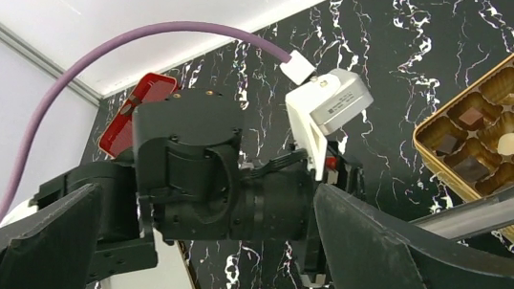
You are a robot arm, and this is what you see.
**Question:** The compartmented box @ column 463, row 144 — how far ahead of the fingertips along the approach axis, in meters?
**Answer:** around 0.192 m

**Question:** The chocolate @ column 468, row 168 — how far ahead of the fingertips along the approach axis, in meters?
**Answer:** around 0.161 m

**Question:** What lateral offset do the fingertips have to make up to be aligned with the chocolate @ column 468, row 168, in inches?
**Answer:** right: 11.3 in

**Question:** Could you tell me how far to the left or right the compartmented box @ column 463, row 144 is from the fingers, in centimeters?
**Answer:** right: 29.2 cm

